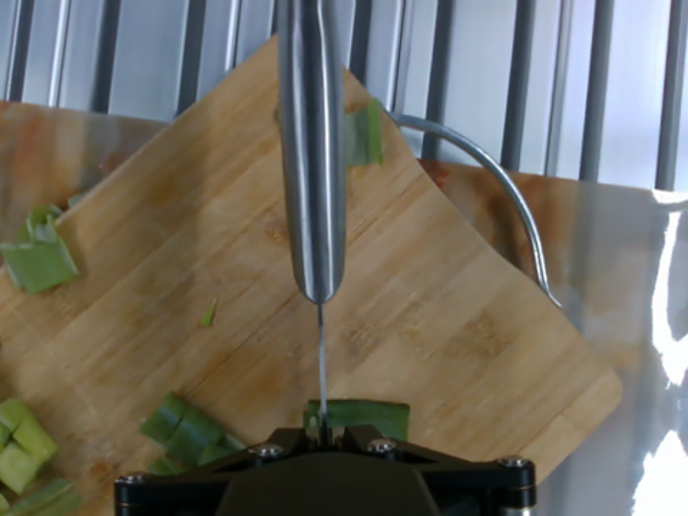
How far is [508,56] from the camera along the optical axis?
328 millimetres

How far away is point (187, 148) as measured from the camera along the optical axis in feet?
0.963

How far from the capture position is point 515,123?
32.8cm

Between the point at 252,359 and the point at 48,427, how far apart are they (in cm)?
9.5

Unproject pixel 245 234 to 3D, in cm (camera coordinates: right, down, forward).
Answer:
(-4.5, -1.1, 29.6)

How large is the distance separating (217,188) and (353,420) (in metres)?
0.123

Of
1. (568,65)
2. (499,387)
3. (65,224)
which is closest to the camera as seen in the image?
(65,224)

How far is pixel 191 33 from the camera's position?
312 millimetres

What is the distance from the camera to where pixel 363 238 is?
303 mm

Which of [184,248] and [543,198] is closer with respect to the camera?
[184,248]

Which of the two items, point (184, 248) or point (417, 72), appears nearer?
point (184, 248)

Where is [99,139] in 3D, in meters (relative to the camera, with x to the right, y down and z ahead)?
(-0.115, -0.055, 0.303)

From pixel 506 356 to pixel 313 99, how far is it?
7.53 inches

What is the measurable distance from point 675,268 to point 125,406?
27.6 cm

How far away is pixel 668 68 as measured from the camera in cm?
33.7

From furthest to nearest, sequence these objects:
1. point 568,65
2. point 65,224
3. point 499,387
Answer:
point 568,65
point 499,387
point 65,224

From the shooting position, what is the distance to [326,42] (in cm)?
15.7

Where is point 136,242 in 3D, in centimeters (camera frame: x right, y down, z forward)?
(-9.4, -0.7, 29.1)

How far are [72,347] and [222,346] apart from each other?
0.066 m

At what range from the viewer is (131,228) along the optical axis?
11.44 inches

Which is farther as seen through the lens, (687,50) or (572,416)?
(687,50)

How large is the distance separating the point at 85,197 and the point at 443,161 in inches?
6.71

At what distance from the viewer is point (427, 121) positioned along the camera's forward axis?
0.318m
